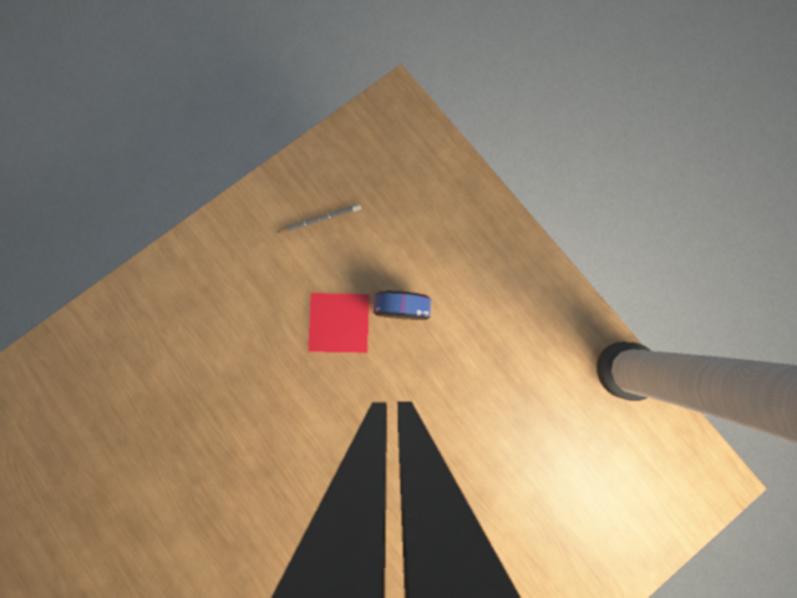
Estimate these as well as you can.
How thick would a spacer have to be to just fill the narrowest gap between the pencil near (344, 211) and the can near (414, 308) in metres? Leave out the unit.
0.150
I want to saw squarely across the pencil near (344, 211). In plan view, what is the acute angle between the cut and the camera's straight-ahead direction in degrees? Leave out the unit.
18
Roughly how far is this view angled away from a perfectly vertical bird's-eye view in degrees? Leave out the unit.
6
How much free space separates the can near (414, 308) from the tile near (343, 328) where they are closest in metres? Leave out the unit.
0.022
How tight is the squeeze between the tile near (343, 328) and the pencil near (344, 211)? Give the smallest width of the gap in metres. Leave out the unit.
0.110
